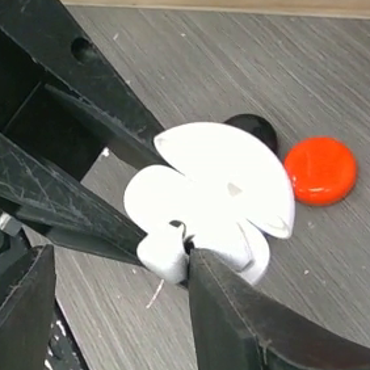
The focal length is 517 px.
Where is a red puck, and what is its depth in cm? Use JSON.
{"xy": [321, 169], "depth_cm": 35.3}
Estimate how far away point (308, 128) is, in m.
0.387
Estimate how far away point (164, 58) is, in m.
0.463
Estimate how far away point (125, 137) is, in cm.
17.0
